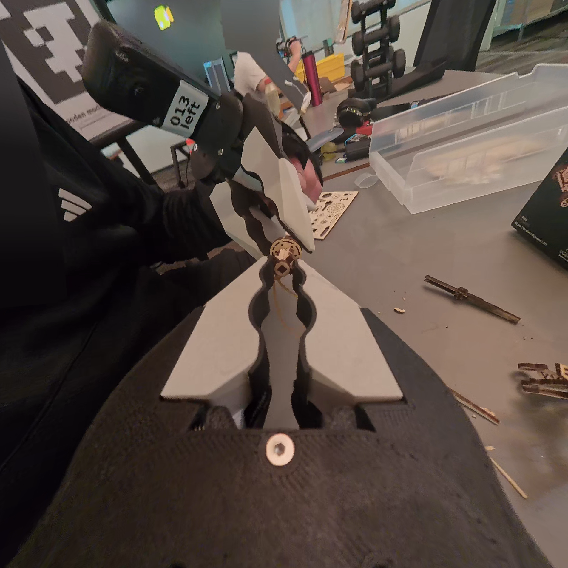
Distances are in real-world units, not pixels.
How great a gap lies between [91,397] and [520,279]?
0.417 metres

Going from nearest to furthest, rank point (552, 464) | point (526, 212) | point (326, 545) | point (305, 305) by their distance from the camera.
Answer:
point (326, 545) → point (305, 305) → point (552, 464) → point (526, 212)

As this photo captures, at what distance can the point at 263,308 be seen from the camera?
0.105 m

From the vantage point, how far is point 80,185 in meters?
0.250

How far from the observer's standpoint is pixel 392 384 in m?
0.067

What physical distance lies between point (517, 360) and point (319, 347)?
0.243m

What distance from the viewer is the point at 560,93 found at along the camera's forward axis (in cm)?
39.7

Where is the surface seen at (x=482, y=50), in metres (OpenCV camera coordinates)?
(2.962, -3.488, 3.606)

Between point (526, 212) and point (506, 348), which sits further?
point (526, 212)

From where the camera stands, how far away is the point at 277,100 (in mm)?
1306

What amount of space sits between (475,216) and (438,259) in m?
0.108

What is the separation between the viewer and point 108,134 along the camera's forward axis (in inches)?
20.81

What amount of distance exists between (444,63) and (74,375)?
1.289 meters

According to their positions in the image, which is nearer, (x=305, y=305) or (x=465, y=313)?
(x=305, y=305)

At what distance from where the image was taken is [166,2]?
96.32 inches

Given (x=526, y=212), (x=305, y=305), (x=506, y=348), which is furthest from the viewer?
(x=526, y=212)

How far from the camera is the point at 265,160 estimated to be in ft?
0.545

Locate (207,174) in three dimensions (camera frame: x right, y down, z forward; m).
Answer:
(-0.064, -0.092, 0.201)

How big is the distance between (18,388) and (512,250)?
47.6cm

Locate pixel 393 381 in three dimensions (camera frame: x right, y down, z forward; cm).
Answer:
(3.1, 2.7, 6.8)

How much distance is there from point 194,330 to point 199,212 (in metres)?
0.306

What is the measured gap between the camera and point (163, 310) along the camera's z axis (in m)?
0.264

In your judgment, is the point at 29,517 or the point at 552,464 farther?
the point at 552,464
